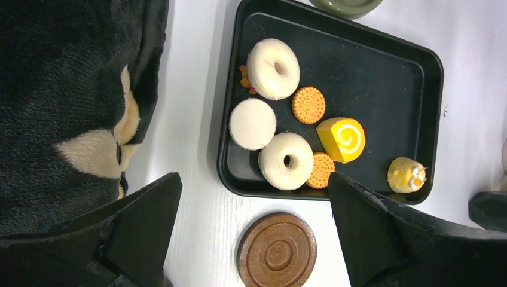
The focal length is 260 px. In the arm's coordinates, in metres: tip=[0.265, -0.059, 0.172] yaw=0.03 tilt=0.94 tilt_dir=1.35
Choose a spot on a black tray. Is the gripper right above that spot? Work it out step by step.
Black tray: at (375, 74)
Going straight down, the gripper lands at: (209, 161)
Error right in the picture ~ 0.249 m
Error up in the picture ~ 0.127 m
Picture right, in the arm's axes = (cos(yaw), sin(yaw)) = (cos(0.03), sin(0.03)) = (1.000, 0.030)
Picture up, in the arm's axes = (-sin(yaw), cos(yaw)) = (-0.030, 1.000)
Move = error right * picture right + error up * picture up = 0.249 * (1.000, 0.030) + 0.127 * (-0.030, 1.000) = (0.245, 0.134) m
Target = tip + move = (0.265, -0.059) + (0.245, 0.134) = (0.510, 0.075) m
Distance to move = sqrt(0.245**2 + 0.134**2) = 0.279 m
Lined up (within 0.02 m)? 0.279 >= 0.02, so no
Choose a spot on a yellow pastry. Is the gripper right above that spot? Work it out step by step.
Yellow pastry: at (340, 131)
Going straight down, the gripper lands at: (209, 161)
Error right in the picture ~ 0.159 m
Error up in the picture ~ 0.036 m
Picture right, in the arm's axes = (cos(yaw), sin(yaw)) = (cos(0.03), sin(0.03)) = (1.000, 0.030)
Picture up, in the arm's axes = (-sin(yaw), cos(yaw)) = (-0.030, 1.000)
Move = error right * picture right + error up * picture up = 0.159 * (1.000, 0.030) + 0.036 * (-0.030, 1.000) = (0.158, 0.041) m
Target = tip + move = (0.265, -0.059) + (0.158, 0.041) = (0.423, -0.018) m
Distance to move = sqrt(0.158**2 + 0.041**2) = 0.163 m
Lined up (within 0.02 m)? 0.163 >= 0.02, so no
